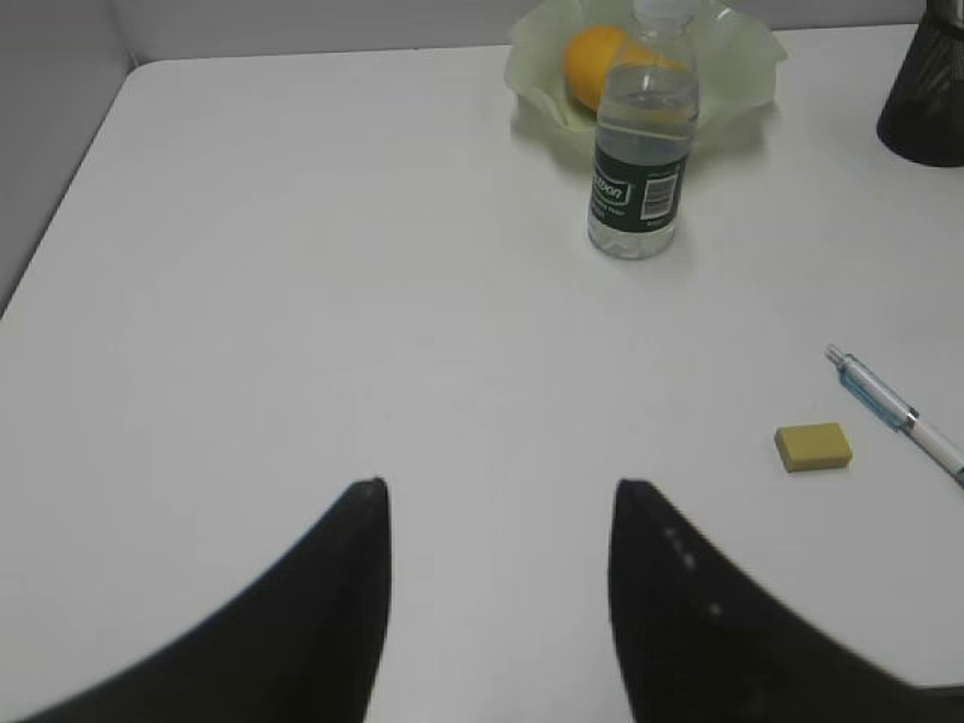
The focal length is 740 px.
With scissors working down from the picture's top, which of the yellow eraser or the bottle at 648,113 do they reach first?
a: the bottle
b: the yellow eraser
a: the bottle

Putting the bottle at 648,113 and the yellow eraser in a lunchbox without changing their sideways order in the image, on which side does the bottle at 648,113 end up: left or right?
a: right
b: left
b: left

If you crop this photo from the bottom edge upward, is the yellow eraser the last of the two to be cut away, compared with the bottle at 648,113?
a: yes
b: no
b: no

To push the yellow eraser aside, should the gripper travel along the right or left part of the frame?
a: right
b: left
a: right

